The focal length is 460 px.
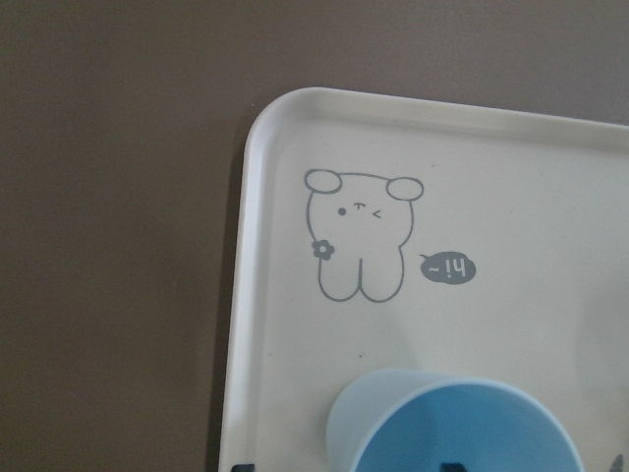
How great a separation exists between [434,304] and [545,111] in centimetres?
12.3

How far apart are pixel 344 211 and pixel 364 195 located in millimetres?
13

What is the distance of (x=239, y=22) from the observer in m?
0.227

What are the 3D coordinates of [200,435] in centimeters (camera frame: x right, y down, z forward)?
(-5.0, 8.6, 20.1)

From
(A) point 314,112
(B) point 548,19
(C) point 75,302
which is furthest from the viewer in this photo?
(B) point 548,19

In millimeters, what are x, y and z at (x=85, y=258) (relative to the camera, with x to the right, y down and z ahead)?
(-102, 9, 203)

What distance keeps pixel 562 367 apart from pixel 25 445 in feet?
0.819

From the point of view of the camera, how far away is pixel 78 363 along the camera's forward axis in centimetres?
19.7

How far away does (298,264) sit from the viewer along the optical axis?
8.49 inches

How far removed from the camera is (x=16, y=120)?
0.206m

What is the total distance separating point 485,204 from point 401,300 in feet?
0.218

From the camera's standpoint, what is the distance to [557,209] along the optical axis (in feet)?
0.784

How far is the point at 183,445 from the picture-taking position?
19.9 centimetres

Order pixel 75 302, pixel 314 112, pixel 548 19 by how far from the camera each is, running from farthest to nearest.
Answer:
1. pixel 548 19
2. pixel 314 112
3. pixel 75 302

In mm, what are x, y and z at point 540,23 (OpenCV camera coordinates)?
(125, -120, 253)

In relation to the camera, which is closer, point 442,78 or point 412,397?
point 412,397

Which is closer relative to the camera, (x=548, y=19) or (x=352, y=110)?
(x=352, y=110)

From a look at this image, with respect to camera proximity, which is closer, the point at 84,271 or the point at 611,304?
the point at 84,271

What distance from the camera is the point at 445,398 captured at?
0.216 m

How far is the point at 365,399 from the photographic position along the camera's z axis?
20.7 centimetres

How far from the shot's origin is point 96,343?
199 millimetres

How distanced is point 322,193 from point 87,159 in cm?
10.9

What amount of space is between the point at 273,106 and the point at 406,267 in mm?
99
